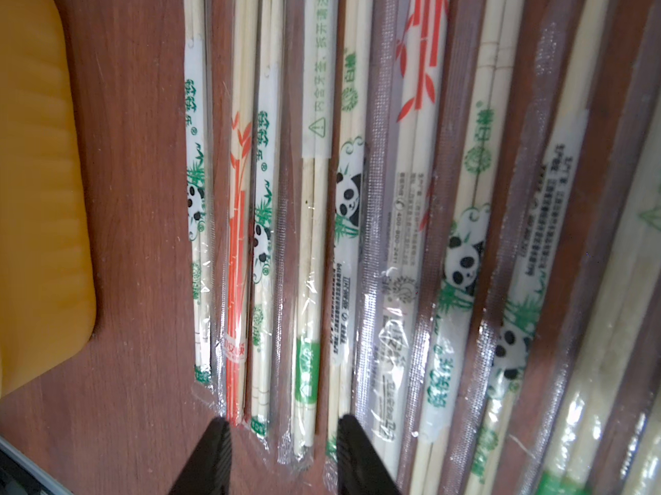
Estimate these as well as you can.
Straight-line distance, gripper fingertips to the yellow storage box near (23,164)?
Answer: 17.2 centimetres
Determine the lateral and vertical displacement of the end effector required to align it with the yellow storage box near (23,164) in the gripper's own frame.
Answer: 13.1 centimetres to the left and 4.6 centimetres up
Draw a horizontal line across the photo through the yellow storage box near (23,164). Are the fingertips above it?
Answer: no
